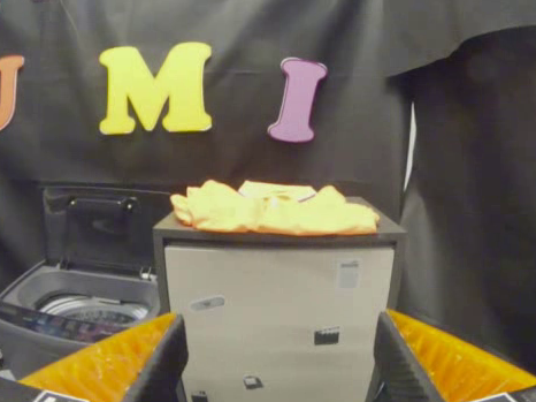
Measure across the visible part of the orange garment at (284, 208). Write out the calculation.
Actual size ≈ 32.8 cm
Opposite edges: (172, 204), (376, 213)
Apparent size = sqrt((376 - 172)^2 + (213 - 204)^2) = 204 px
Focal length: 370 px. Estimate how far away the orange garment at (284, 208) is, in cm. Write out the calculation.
Distance = focal length * actual size / apparent size = 370 * 32.8 / 204 = 59.5 cm
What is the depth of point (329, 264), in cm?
56.5
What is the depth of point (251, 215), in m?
0.566
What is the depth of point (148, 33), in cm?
102.9
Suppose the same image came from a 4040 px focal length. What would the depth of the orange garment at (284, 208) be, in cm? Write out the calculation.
Distance = focal length * actual size / apparent size = 4040 * 32.8 / 204 = 649.6 cm
